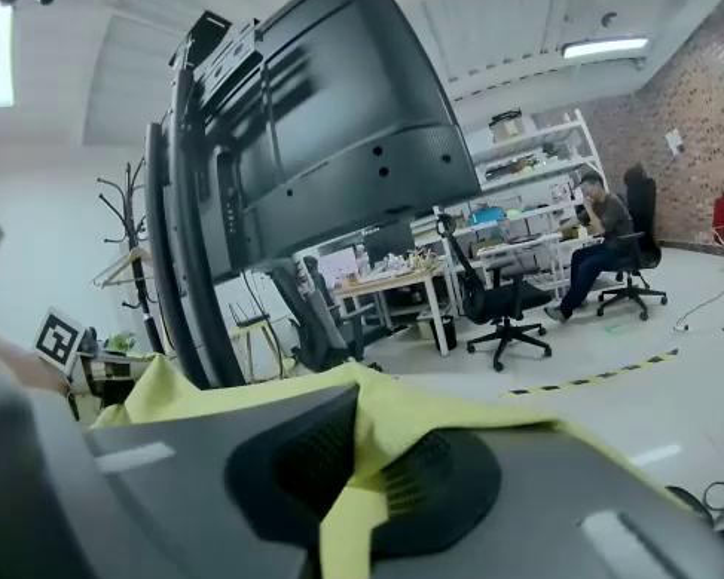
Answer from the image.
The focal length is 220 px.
How far is it from the surface at (486,80) over to the surface at (283,330), in feet? Just the number.
13.0

From the surface at (543,186), how far is the surface at (503,186), in feet? Just the number.
4.0

Compute the depth of the surface at (486,80) in camera coordinates. Answer in feet. Just the number.
6.3

At what distance from the camera does the surface at (283,330) appear, in feet? Just the number.
8.0

how far away is the surface at (394,300) from the surface at (524,303)
Answer in feet. Just the number.
6.6

For this image, is the camera closer to the surface at (503,186) or not, when compared with the surface at (231,325)?
no

